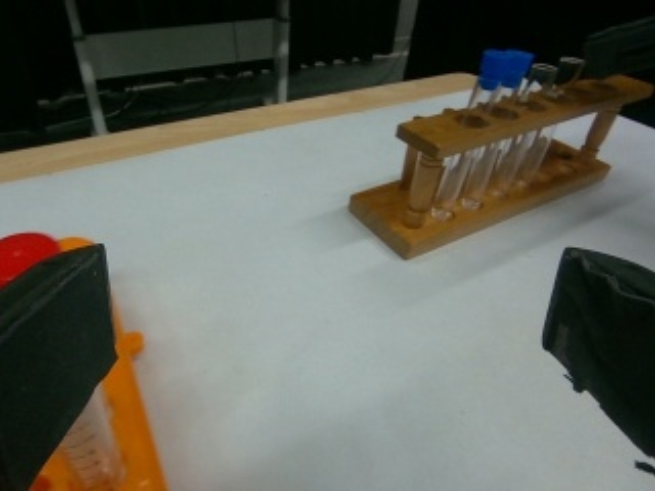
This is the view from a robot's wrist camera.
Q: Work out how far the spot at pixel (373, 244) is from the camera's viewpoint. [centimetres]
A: 32.2 cm.
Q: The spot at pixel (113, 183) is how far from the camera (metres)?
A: 0.350 m.
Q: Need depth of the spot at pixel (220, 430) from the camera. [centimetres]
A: 20.2 cm.
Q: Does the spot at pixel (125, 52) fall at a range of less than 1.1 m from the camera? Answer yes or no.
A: No.
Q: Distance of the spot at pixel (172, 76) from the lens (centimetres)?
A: 208.1 cm.
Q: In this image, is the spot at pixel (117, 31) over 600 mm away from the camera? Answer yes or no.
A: Yes.
